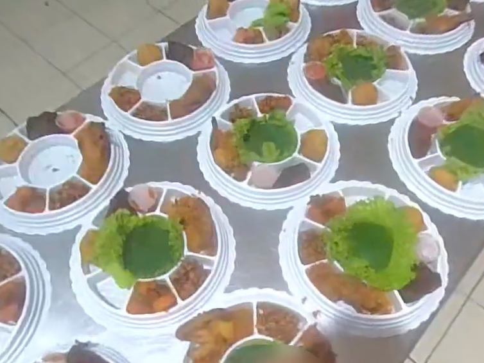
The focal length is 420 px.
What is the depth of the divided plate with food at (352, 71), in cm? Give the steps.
Edge pixels: (287, 78), (417, 79)
Real size ≈ 23.7 cm
Size in pixels = √((417 - 287)² + (79 - 78)²) = 130 px
Distance from the camera = focal length × real size / size in pixels = 420 × 23.7 / 130 = 76.6 cm
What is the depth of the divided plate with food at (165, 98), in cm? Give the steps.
Edge pixels: (100, 91), (230, 91)
Real size ≈ 23.3 cm
Size in pixels = 230 - 100 = 130 px
Distance from the camera = focal length × real size / size in pixels = 420 × 23.3 / 130 = 75.3 cm
